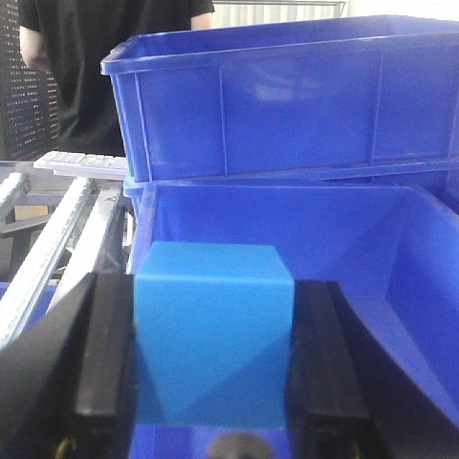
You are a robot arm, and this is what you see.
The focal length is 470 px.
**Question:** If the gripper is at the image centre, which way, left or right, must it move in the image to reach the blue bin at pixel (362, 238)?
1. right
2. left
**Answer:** 1

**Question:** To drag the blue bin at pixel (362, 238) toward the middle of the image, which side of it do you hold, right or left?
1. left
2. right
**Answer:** 1

